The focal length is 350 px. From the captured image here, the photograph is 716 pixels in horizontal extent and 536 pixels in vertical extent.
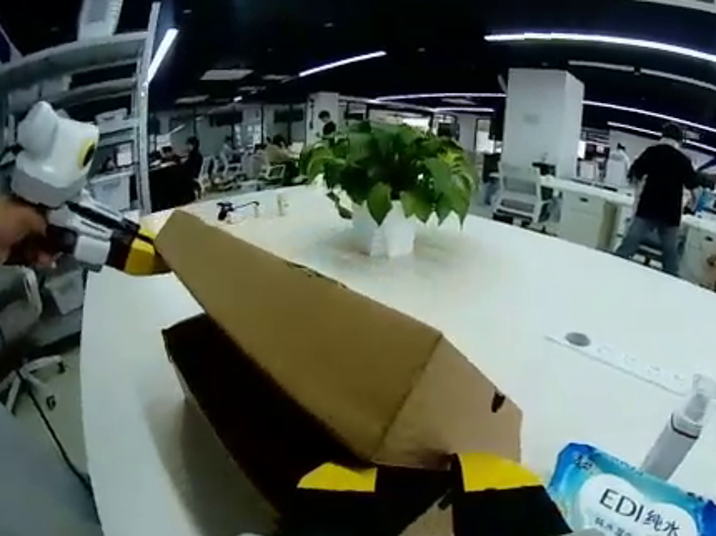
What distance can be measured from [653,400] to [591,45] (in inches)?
197.01

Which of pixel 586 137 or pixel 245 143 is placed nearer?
pixel 586 137

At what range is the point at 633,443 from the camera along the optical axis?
0.24 m

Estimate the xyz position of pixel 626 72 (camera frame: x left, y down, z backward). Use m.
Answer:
(-3.693, -3.050, -3.400)

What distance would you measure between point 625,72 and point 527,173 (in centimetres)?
306.0

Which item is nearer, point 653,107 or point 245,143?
point 653,107

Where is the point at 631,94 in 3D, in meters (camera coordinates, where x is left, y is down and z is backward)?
(-4.378, -3.146, -4.026)

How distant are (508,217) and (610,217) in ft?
3.41

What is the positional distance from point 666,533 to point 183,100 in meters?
7.31

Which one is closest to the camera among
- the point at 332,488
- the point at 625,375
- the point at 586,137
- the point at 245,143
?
the point at 332,488

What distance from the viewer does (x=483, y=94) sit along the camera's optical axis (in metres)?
5.35

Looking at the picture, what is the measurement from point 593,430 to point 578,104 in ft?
19.94

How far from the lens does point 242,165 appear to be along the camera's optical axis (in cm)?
606.6

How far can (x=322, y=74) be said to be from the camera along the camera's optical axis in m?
6.03

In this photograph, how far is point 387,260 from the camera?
0.74 m

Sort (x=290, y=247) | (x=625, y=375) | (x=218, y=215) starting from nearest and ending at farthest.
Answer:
(x=625, y=375) < (x=290, y=247) < (x=218, y=215)

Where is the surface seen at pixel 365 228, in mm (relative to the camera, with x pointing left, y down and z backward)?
(-15, -85, -759)

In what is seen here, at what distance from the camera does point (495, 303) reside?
0.54 m

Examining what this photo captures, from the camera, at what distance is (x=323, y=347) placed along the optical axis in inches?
4.28

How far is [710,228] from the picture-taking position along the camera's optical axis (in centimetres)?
168.8

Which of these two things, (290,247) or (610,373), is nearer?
(610,373)

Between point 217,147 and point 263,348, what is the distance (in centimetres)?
700.7

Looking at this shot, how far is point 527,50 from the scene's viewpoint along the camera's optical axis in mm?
3996
